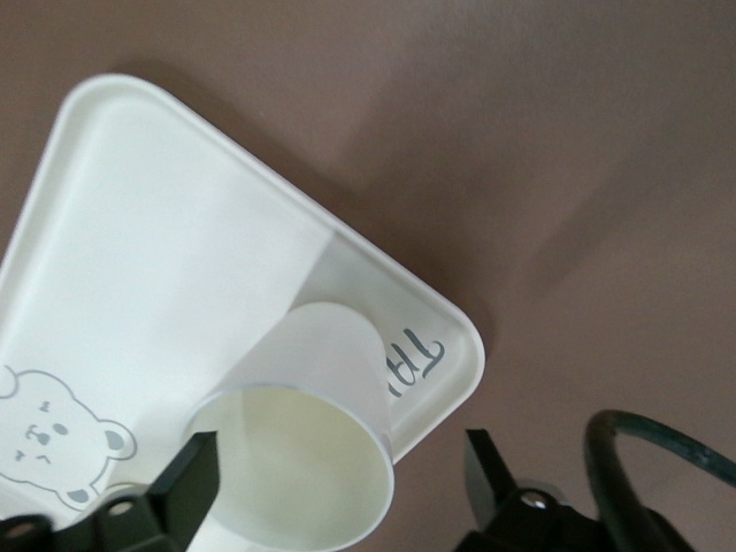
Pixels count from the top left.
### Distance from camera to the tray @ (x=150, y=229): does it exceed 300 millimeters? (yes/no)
no

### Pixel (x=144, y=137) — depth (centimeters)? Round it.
Approximately 19 centimeters.

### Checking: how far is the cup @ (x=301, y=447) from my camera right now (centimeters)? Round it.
It's about 18 centimeters away.

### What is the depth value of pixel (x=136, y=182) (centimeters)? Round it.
Maybe 20 centimeters.

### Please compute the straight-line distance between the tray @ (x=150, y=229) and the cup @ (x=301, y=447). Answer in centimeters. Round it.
roughly 13 centimeters

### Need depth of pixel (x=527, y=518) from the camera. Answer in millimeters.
Estimated at 99 millimeters.

